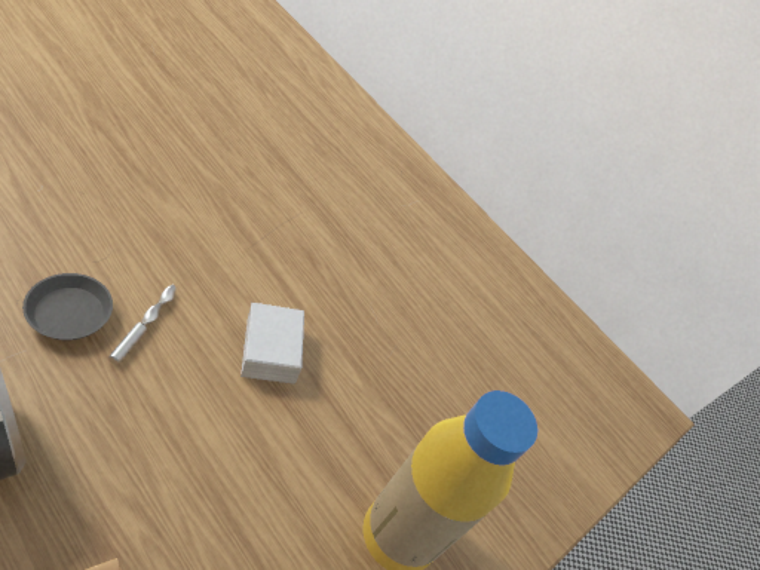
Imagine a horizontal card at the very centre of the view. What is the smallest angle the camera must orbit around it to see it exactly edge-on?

47°.

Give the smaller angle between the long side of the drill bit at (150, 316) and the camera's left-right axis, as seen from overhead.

70°.

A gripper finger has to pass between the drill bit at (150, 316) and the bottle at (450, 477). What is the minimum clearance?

175 millimeters.

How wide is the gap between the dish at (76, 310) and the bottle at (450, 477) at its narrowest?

197 millimeters.

